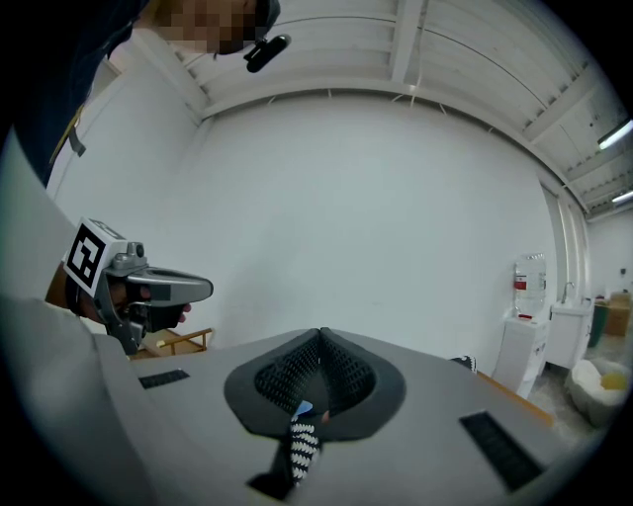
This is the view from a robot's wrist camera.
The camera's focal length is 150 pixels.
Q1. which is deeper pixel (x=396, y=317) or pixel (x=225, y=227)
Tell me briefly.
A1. Out of pixel (x=396, y=317) and pixel (x=225, y=227), the one further from the camera is pixel (x=225, y=227).

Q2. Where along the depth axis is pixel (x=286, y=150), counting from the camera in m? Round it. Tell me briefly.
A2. Along the camera's viewing axis, pixel (x=286, y=150) is 0.94 metres out.

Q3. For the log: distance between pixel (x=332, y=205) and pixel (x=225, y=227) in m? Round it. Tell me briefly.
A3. The vector from pixel (x=332, y=205) to pixel (x=225, y=227) has a length of 0.74 metres.

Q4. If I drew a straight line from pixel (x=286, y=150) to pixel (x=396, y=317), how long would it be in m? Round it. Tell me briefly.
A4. The distance from pixel (x=286, y=150) to pixel (x=396, y=317) is 1.27 metres.

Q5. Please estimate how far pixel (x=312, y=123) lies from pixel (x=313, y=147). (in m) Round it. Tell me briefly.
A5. Measured point to point, pixel (x=312, y=123) and pixel (x=313, y=147) are 0.28 metres apart.

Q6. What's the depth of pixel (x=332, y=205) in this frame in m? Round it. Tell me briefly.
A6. The camera is separated from pixel (x=332, y=205) by 0.84 metres.

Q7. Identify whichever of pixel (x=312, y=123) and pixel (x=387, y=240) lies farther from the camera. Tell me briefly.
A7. Of pixel (x=312, y=123) and pixel (x=387, y=240), the one sitting further away is pixel (x=312, y=123).

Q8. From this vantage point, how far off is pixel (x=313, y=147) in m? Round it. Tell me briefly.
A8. The z-distance from the camera to pixel (x=313, y=147) is 0.91 metres.

